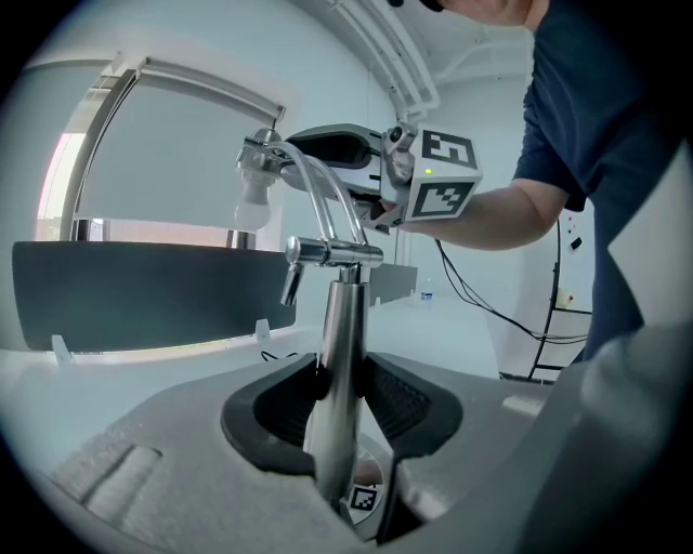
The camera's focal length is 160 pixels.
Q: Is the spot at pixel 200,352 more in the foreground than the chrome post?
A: no
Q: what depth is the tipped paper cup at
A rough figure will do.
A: I can't see the tipped paper cup here.
